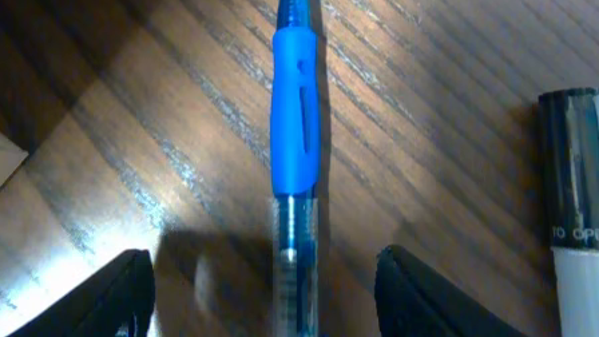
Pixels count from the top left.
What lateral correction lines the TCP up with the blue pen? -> right: 0.8 cm
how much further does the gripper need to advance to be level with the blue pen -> 1.9 cm
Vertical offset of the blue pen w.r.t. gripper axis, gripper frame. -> up: 2.7 cm
